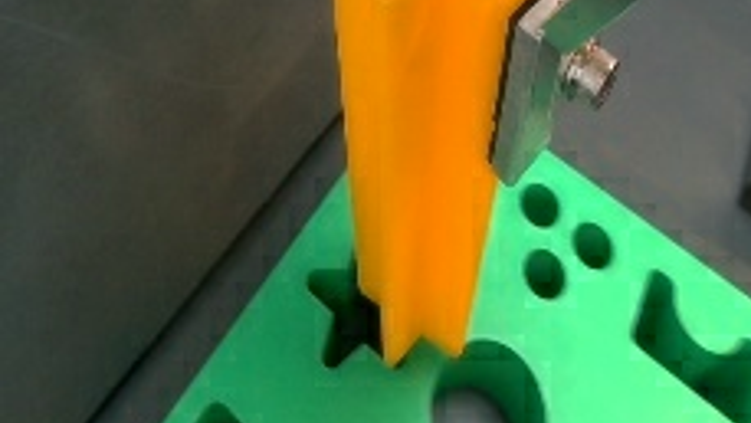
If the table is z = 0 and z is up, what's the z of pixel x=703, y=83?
0.0 inches
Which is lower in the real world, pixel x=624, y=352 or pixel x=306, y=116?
pixel x=306, y=116
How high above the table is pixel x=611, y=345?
1.9 inches
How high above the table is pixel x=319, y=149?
0.0 inches
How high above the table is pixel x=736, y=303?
1.9 inches
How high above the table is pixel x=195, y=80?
2.6 inches
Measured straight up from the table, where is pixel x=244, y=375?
2.0 inches
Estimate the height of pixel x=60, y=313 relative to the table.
1.6 inches
